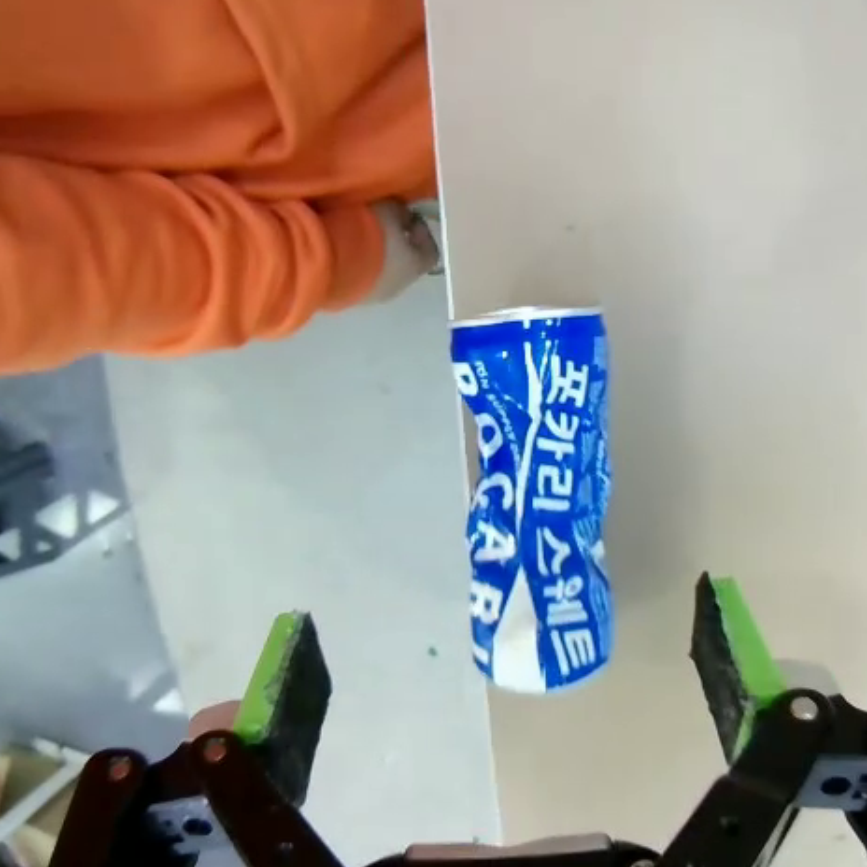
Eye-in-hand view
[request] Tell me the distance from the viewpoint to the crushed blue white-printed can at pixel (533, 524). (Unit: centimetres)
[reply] 21.2cm
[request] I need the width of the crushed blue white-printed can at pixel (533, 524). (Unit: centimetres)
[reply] 4.8cm
